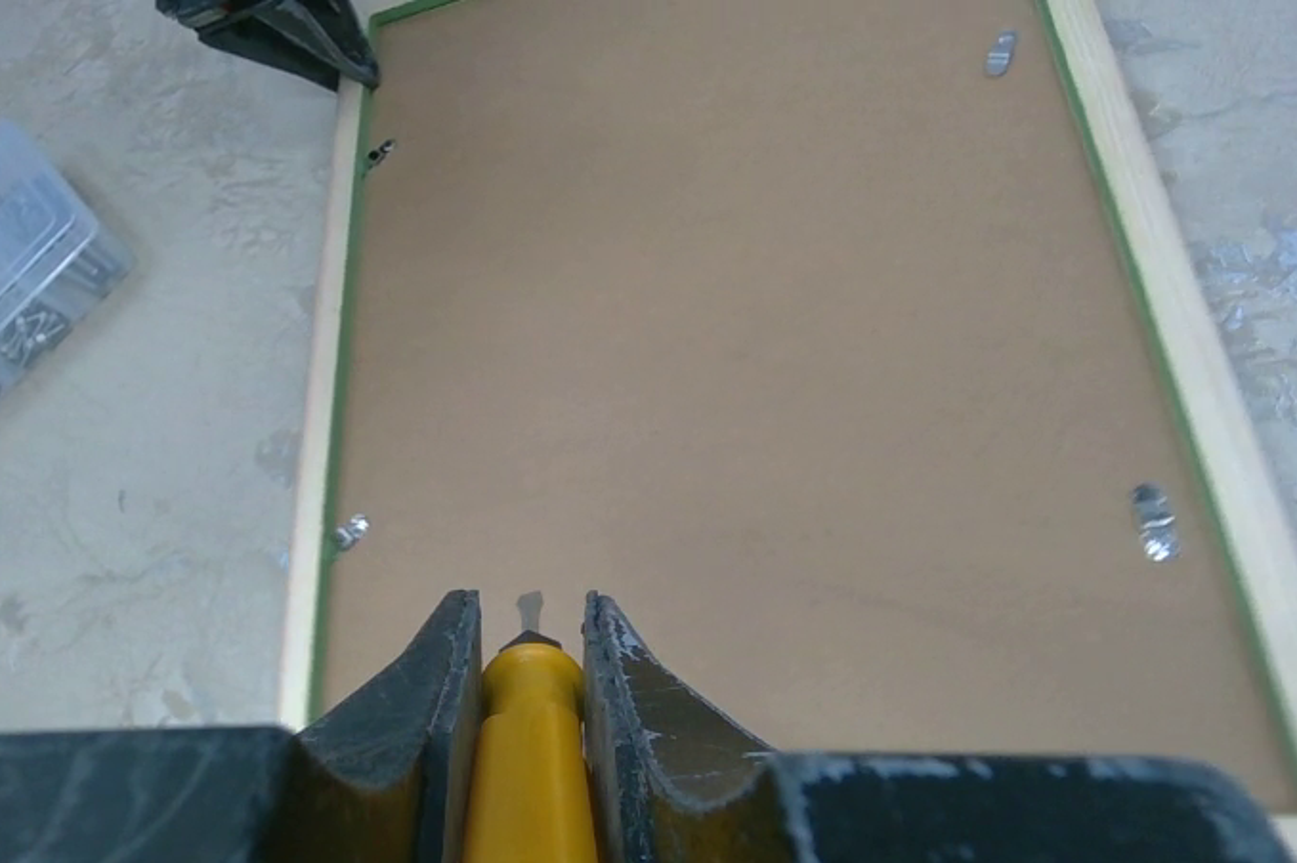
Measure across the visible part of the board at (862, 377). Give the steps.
True size ~ 32.9 cm
Edges: (346, 328), (1177, 407)
Size in the image = sqrt((1177 - 346)**2 + (407 - 328)**2) = 835 px
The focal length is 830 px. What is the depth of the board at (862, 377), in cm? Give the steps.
Distance from the camera = focal length * true size / size in the image = 830 * 32.9 / 835 = 32.7 cm
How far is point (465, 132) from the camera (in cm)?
41.1
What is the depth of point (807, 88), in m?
0.354
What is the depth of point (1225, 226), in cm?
28.6
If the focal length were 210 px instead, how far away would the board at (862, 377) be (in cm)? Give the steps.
Distance from the camera = focal length * true size / size in the image = 210 * 32.9 / 835 = 8.3 cm
